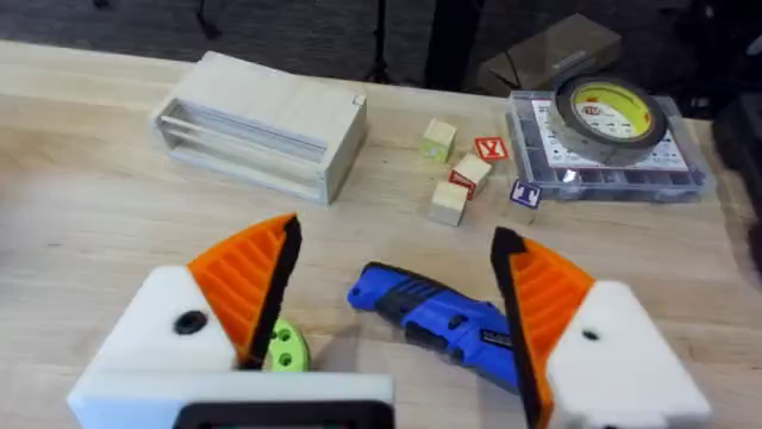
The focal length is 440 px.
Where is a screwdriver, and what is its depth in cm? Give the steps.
Position in the image: (441, 319)
Edges: (431, 349), (459, 293)
Apparent size = sqrt((459 - 431)**2 + (349 - 293)**2) = 63 px
True size ~ 5.2 cm
Distance = focal length * true size / apparent size = 440 * 5.2 / 63 = 36.3 cm
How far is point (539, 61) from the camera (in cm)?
183.1
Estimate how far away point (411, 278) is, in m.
0.358
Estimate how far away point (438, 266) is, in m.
0.406
